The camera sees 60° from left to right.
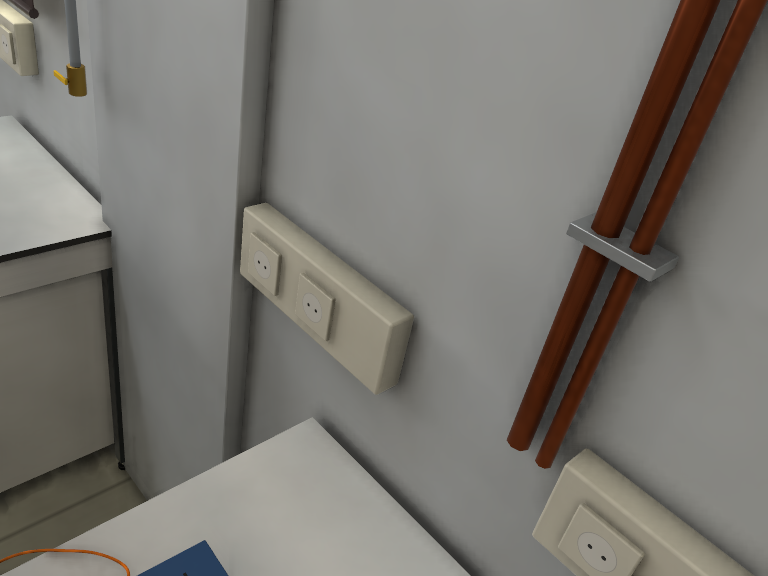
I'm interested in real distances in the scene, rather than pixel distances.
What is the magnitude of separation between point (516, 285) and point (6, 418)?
152.2 cm

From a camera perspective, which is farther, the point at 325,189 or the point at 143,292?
the point at 143,292

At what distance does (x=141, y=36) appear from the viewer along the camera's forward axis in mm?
1247

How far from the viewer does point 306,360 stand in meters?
1.241

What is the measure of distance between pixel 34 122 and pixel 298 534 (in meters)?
1.578

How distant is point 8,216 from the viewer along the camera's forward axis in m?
1.610

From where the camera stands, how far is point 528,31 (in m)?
0.718

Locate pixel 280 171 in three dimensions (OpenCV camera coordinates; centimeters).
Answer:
(-17.5, -19.7, 113.0)

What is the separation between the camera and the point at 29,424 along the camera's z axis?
1818mm

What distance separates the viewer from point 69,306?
171.0 cm

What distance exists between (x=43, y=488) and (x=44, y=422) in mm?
323

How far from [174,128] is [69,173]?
0.742 m

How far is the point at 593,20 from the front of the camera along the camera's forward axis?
662 mm

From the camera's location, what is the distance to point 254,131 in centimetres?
111.2

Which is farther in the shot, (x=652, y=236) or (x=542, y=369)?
(x=542, y=369)

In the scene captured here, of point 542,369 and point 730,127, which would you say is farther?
point 542,369

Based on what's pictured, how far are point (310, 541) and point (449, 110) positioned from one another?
2.201ft

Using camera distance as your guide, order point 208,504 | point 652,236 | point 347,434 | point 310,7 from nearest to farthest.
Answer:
point 652,236, point 310,7, point 208,504, point 347,434

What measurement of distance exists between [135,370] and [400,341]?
1078 mm

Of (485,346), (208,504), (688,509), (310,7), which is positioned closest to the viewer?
(688,509)

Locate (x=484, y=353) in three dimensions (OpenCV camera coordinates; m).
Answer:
(0.135, 0.088, 0.901)

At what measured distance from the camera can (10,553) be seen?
6.093ft

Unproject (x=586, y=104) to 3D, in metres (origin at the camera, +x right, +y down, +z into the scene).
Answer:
(0.210, -0.190, 0.693)
